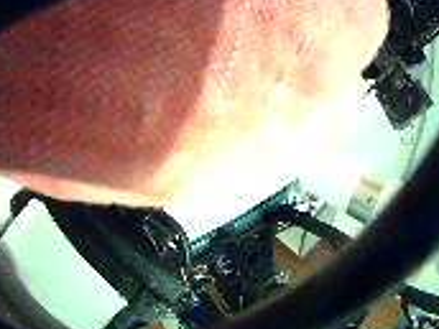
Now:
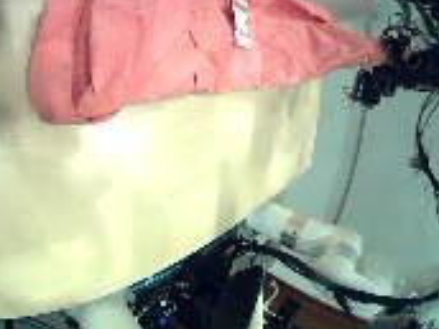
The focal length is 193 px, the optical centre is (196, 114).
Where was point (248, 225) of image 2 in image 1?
[302, 187]
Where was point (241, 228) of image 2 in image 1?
[293, 189]
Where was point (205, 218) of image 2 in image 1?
[232, 174]
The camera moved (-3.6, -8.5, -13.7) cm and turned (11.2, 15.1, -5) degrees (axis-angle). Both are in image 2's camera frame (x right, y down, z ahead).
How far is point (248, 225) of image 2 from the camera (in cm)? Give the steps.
Same point in image 1: (302, 187)
Lens distortion: too large to triangulate
Depth by eye: about 48.7 cm
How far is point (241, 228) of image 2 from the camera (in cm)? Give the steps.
Same point in image 1: (293, 189)
Lens distortion: too large to triangulate
Depth by eye: about 49.5 cm
